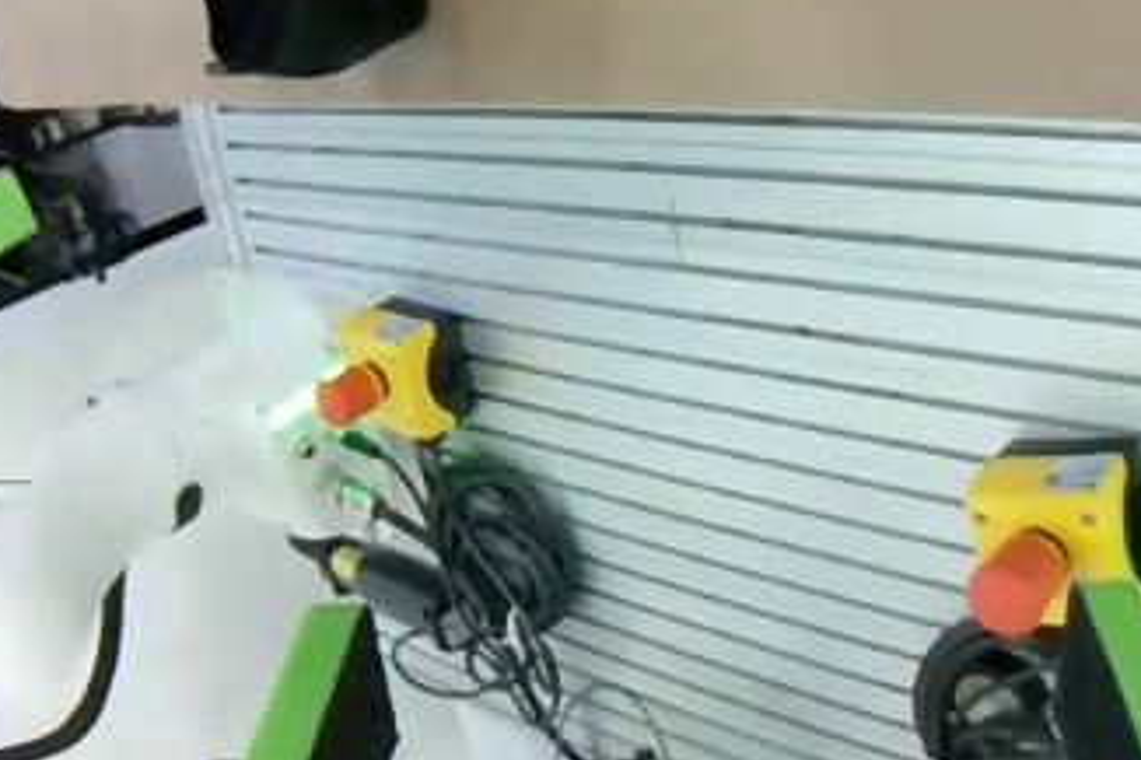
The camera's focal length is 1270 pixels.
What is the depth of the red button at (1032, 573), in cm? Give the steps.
Real size ≈ 5.0 cm
Endpoints: (983, 623), (1060, 546)
Size in pixels = √((1060 - 983)² + (623 - 546)²) = 109 px
Depth = focal length · real size / size in pixels = 1270 · 5.0 / 109 = 58.3 cm
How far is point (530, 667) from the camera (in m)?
0.955
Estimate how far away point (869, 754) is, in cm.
80.1
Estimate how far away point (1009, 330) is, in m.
0.614
